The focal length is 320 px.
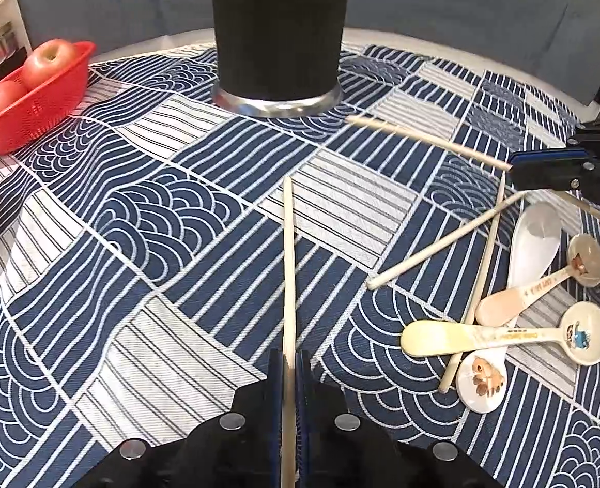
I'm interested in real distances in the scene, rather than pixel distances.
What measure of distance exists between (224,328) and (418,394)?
93 millimetres

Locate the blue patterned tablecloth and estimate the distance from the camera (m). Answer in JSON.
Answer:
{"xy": [163, 234], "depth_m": 0.162}

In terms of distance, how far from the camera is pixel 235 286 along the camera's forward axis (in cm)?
14.7

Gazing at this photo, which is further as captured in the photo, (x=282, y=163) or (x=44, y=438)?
(x=282, y=163)

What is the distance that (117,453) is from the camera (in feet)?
0.181

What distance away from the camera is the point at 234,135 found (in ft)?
0.723

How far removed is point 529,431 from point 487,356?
0.052 m

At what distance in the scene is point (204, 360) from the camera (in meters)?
0.125

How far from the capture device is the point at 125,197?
0.583ft

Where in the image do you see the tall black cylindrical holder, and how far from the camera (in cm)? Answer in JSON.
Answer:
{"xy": [282, 22], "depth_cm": 18.1}

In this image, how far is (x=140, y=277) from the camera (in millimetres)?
146

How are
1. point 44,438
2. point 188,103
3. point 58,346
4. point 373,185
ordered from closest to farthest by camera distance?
point 44,438
point 58,346
point 373,185
point 188,103

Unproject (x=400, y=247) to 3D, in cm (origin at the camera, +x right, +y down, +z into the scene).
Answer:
(5.6, 0.1, 17.0)

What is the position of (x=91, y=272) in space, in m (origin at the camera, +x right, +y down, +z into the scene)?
(-0.112, 0.013, 0.144)

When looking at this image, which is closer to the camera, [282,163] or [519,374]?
[519,374]

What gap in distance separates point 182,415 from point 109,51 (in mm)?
528

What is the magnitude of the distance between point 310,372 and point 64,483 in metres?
0.124

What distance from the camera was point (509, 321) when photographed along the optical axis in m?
0.142

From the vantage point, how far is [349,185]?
19.6cm
